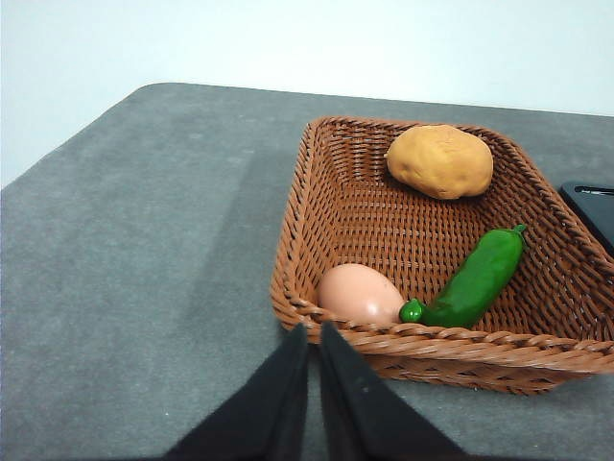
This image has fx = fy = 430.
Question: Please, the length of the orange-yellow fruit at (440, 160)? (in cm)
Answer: In the real world, the longest dimension of the orange-yellow fruit at (440, 160) is about 9.2 cm.

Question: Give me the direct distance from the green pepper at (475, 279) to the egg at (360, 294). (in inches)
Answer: The green pepper at (475, 279) and the egg at (360, 294) sit about 3.2 in from each other.

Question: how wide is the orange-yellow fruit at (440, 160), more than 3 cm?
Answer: yes

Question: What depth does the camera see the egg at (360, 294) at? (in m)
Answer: Relative to the camera, the egg at (360, 294) sits at a depth of 0.241 m.

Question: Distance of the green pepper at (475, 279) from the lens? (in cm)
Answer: The distance between the lens and the green pepper at (475, 279) is 27.3 cm.

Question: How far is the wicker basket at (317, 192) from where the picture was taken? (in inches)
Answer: Relative to the camera, the wicker basket at (317, 192) sits at a depth of 12.9 in.

